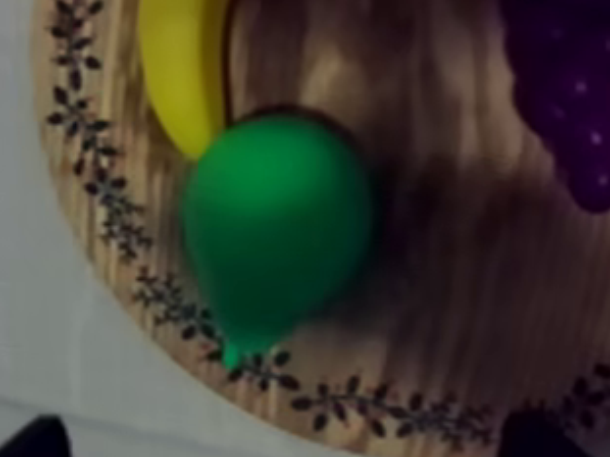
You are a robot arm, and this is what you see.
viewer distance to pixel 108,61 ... 28.8 centimeters.
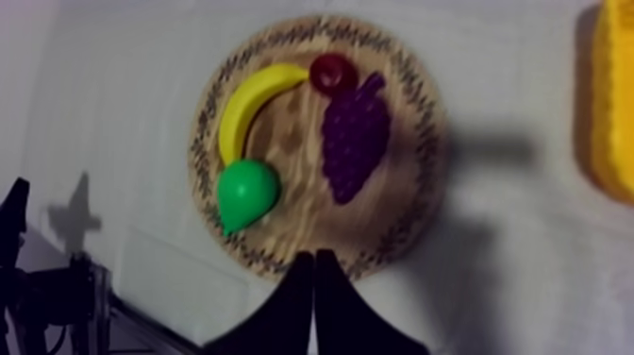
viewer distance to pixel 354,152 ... 33.1 centimeters.
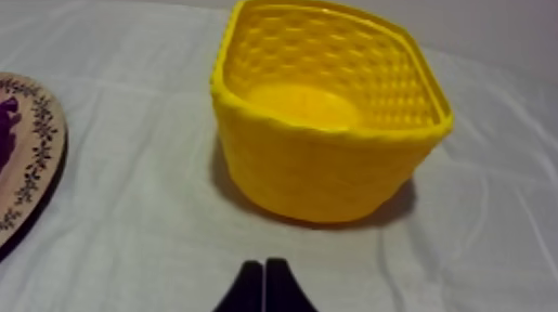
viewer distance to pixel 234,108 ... 26.9 centimeters.
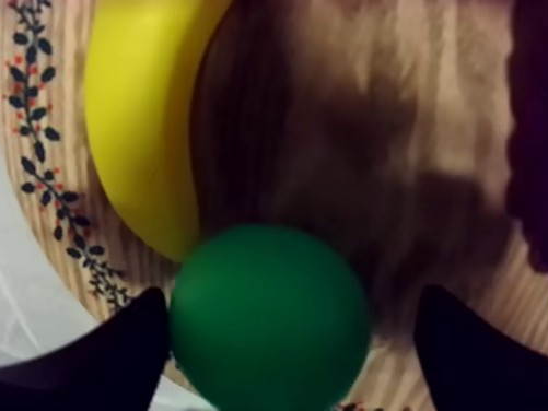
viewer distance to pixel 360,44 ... 11.8 centimeters.
